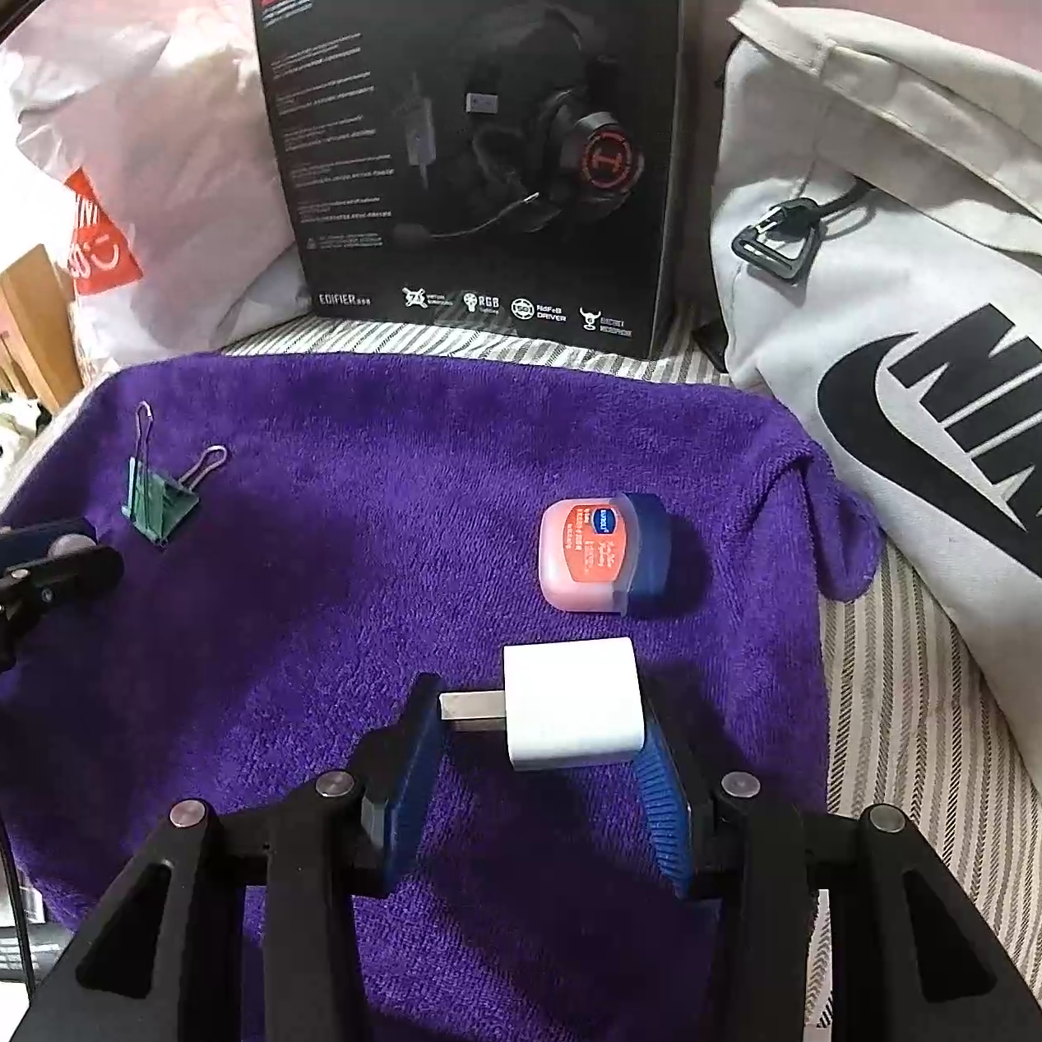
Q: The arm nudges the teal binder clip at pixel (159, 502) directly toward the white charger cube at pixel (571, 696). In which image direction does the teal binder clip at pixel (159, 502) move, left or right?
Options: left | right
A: right
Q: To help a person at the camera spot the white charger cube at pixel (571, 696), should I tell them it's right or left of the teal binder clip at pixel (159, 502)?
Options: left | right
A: right
